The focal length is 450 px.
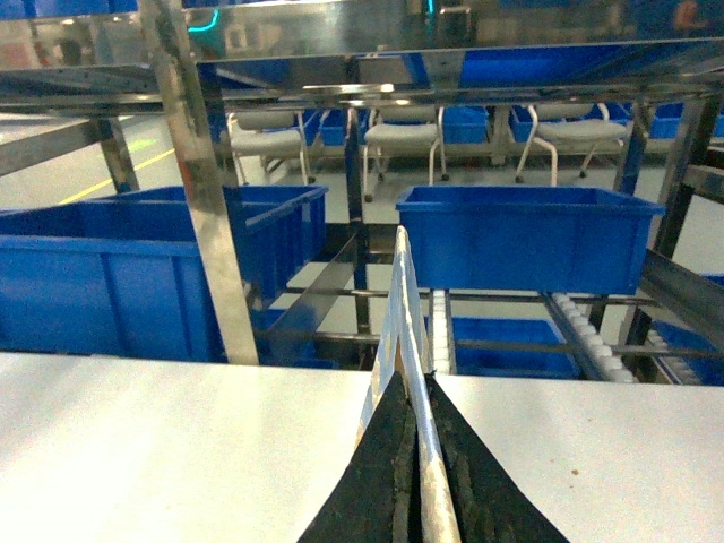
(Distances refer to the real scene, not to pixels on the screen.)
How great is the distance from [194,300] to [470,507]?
56.2 centimetres

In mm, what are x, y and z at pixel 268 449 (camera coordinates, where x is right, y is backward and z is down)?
(-94, -414, 154)

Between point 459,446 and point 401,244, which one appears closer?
point 459,446

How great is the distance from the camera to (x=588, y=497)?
35.7 centimetres

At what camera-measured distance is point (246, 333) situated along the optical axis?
1.627 ft

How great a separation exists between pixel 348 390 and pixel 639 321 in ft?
3.293

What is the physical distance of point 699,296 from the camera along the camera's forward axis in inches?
30.32

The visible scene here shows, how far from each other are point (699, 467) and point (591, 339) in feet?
1.012

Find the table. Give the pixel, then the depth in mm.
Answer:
(170,441), 429 mm

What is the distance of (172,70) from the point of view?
0.366 meters

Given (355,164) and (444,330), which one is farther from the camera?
(355,164)

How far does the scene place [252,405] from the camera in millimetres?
461

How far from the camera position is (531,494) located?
0.361 m

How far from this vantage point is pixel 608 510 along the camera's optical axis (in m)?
0.347

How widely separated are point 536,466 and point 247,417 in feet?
0.889

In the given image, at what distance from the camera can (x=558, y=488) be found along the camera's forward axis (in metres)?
0.365

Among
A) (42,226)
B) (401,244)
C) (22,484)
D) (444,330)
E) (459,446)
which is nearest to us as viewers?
(459,446)

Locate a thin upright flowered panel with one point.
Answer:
(397,300)

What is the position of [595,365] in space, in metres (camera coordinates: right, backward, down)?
(0.308, -0.623, 0.116)
